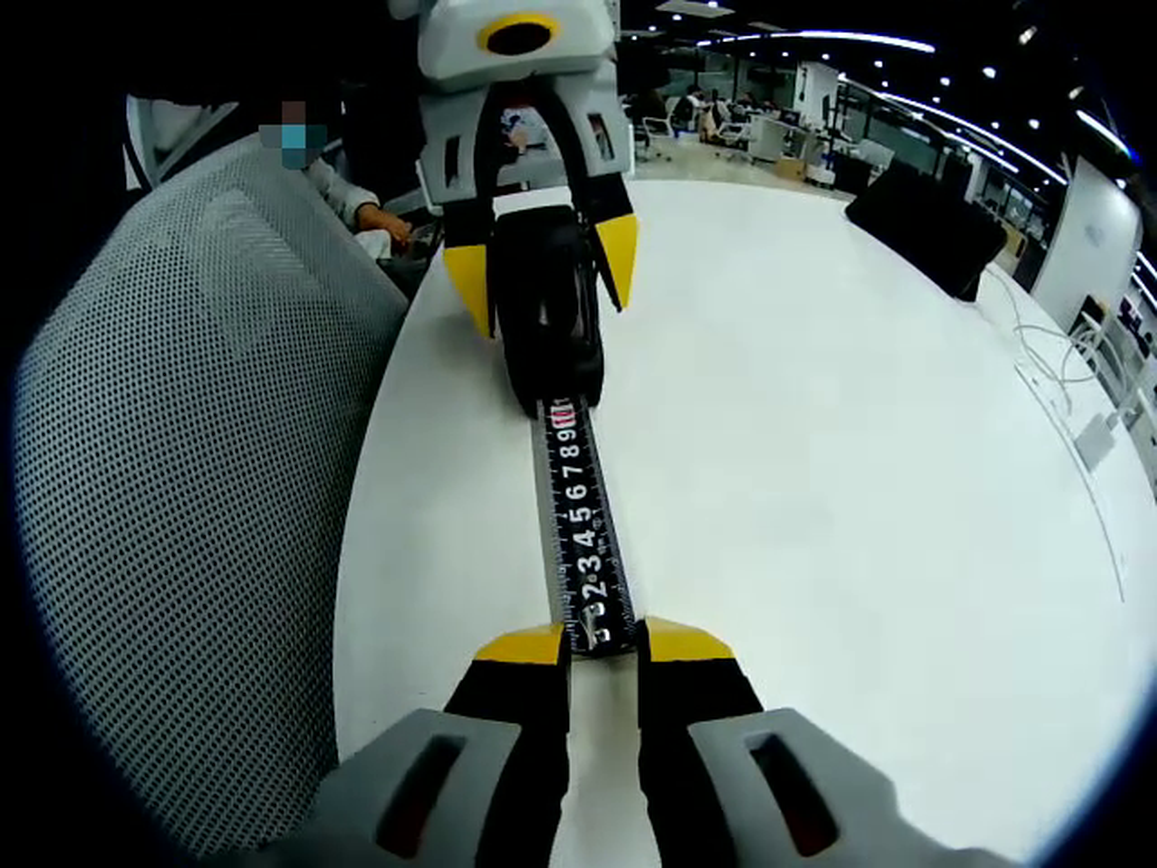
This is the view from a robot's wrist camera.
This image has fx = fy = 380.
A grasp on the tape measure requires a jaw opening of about 2.2 centimeters.
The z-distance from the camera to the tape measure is 13.3 centimeters.
